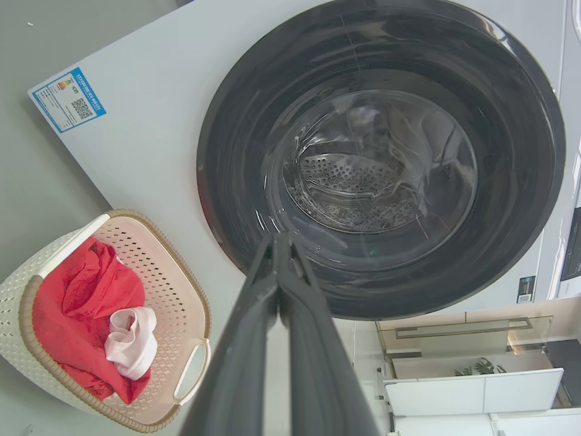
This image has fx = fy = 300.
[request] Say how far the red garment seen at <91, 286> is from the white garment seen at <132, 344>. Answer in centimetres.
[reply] about 11.3 cm
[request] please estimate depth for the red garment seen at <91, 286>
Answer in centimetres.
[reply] about 44.8 cm
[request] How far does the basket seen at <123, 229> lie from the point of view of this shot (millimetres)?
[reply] about 475 mm
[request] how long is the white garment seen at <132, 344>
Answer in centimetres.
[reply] about 11.3 cm
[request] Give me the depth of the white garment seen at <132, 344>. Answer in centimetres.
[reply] about 47.2 cm
